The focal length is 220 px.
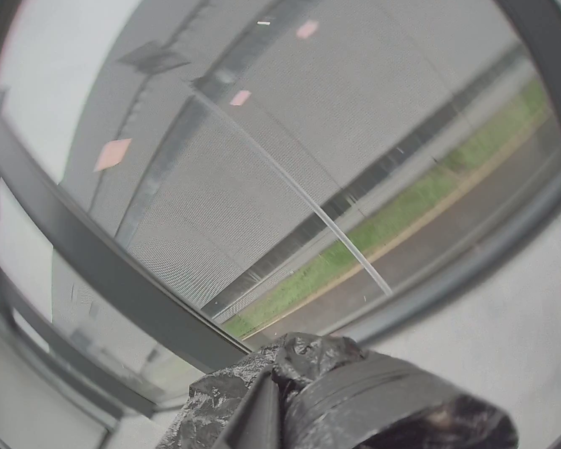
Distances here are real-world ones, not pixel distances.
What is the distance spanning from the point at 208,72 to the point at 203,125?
14.1cm

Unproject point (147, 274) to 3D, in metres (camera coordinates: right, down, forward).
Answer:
(-0.488, 0.174, 0.706)

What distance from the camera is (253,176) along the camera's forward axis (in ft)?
1.827

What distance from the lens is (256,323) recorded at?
74.0cm

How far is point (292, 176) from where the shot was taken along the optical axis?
1.817 feet

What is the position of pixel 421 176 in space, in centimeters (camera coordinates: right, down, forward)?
(35.2, -12.8, 48.9)

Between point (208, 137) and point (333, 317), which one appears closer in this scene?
point (208, 137)

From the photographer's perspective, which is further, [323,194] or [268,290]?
[268,290]

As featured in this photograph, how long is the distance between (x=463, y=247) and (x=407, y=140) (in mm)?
363

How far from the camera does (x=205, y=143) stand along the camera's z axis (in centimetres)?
54.3

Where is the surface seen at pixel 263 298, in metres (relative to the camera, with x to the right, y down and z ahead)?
(-0.058, 0.246, 0.702)

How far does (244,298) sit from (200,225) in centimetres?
28.4

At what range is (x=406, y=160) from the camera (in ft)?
1.595

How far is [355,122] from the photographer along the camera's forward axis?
0.486 metres

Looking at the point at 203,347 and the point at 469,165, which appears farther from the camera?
the point at 203,347

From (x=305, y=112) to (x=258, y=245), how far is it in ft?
1.230

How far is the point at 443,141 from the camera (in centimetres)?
45.2

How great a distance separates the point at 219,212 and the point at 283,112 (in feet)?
1.014

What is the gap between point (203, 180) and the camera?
573 millimetres

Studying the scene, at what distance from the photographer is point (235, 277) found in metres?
0.676

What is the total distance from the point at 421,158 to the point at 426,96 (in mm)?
152
